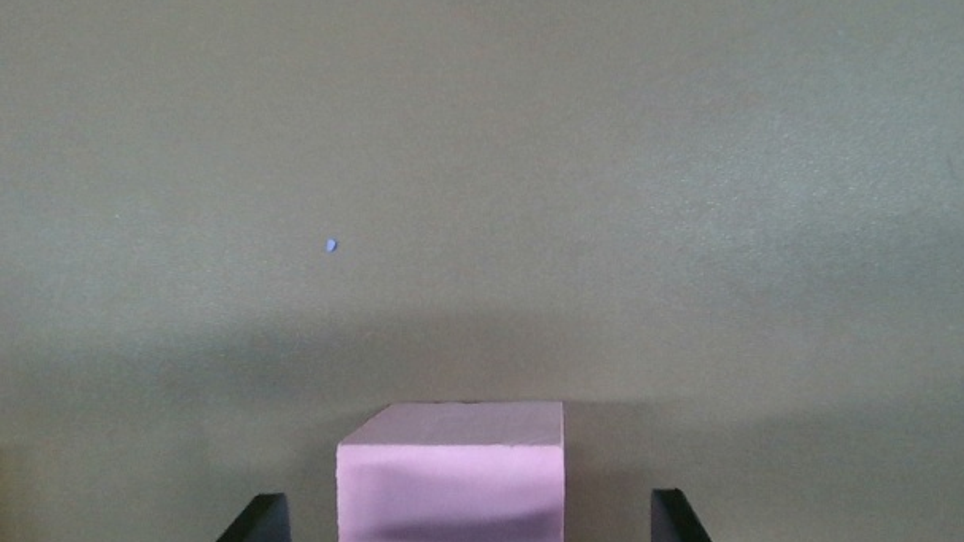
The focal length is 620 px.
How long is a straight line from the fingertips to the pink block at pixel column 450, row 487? 0.7 centimeters.
